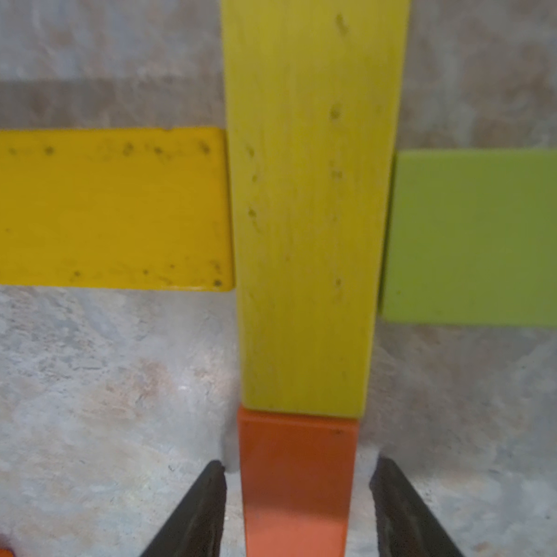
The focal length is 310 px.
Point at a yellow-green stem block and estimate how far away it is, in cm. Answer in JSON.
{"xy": [311, 217], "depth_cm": 6.0}
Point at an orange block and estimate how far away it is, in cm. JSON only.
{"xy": [297, 434], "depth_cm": 7.2}
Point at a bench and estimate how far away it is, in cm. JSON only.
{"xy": [60, 410], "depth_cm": 10.2}
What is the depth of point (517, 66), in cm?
6.1
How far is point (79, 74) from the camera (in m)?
0.068
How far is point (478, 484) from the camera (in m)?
0.097
